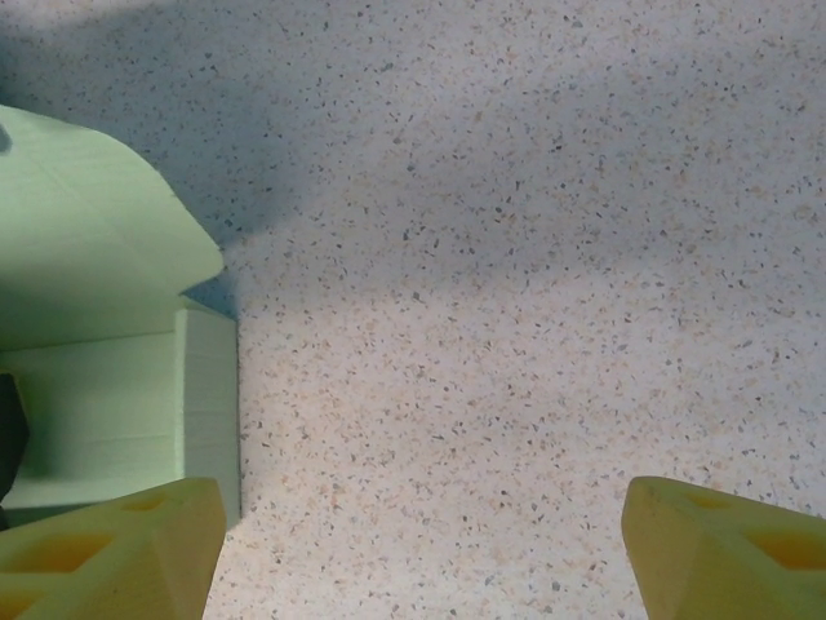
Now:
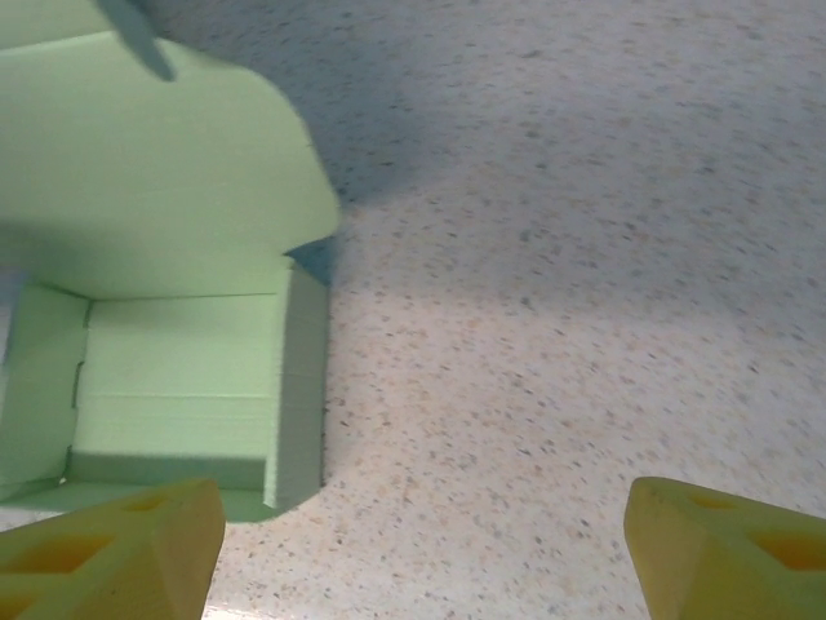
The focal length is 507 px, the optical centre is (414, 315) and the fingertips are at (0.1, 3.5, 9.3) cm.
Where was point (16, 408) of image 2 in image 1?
out of view
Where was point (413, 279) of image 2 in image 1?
[309, 294]
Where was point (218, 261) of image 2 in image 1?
[108, 308]
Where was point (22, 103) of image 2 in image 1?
out of view
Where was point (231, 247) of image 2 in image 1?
[117, 293]
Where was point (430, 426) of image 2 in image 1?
[347, 431]
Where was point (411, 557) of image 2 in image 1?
[349, 561]
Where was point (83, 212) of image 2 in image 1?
out of view
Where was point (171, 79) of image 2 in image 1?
[8, 147]
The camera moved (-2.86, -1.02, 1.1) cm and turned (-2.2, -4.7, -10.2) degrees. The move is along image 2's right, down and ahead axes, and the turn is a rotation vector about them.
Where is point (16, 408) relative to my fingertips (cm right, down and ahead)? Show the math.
In image 1: out of view, so can't triangulate
Estimated depth ≈ 24.4 cm
Right of the camera ≈ -19.5 cm
Down from the camera ≈ 4.6 cm
Offset = (right, down, depth) − fingertips = (-19.5, 4.6, 24.4) − (0.1, 3.5, 9.3) = (-19.6, 1.1, 15.1) cm
Between the fingers? no
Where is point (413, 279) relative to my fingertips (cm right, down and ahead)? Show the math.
In image 1: (309, 294)
Lens distortion: small
Without the rotation = (309, 294) rotated by (2.2, 4.7, 10.2) degrees = (358, 261)
Shift in x = 358 − 413 = -55 px
Pixels from centre = 358 − 414 = -56 px
Depth = (focal length × move right − pixels from centre × move ahead) ÷ shift = (507 × (-2.86) − (-56) × 1.1) ÷ (-55) = (-1450.02 − (-61.6)) ÷ (-55) = -1388.42 ÷ (-55) = 25.2 cm
Right of the camera = (x − centre x) × depth ÷ focal length = (413 − 414) × 25.2 ÷ 507 = 0.0 cm
Down from the camera = (y − centre y) × depth ÷ focal length = (279 − 315) × 25.2 ÷ 507 = -1.8 cm
Offset = (right, down, depth) − fingertips = (0.0, -1.8, 25.2) − (0.1, 3.5, 9.3) = (-0.1, -5.3, 15.9) cm
Between the fingers? no
